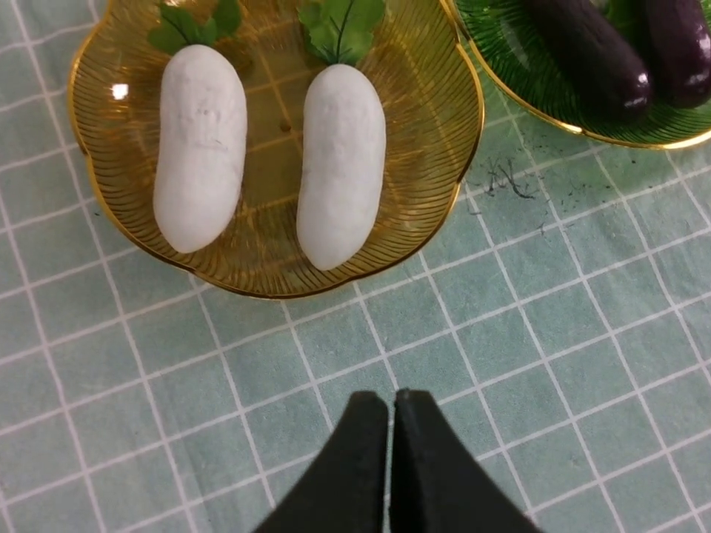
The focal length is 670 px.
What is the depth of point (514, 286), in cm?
43.3
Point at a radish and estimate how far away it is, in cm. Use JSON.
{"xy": [344, 115], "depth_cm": 39.0}
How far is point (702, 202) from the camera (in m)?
0.45
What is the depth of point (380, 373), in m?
0.41
